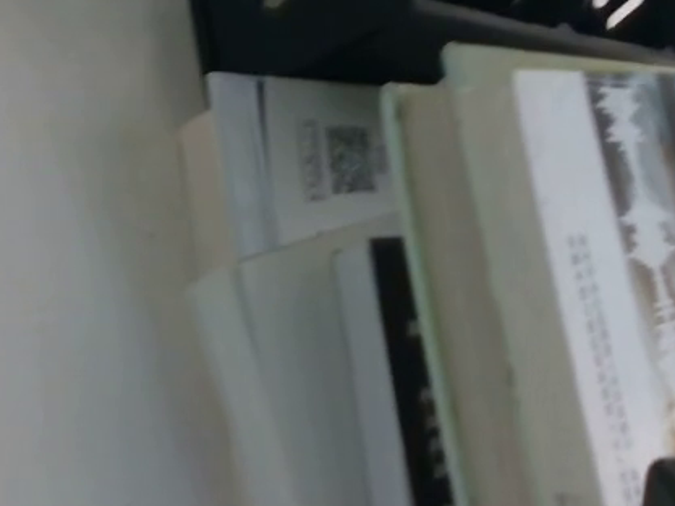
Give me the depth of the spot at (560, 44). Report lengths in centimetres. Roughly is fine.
about 32 cm

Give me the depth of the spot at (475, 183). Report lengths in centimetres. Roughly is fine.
about 20 cm

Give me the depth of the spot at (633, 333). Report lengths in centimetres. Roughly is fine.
about 21 cm

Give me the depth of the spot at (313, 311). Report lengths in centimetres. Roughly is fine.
about 27 cm

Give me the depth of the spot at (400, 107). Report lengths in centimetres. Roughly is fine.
about 22 cm

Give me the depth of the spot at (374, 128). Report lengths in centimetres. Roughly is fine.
about 32 cm

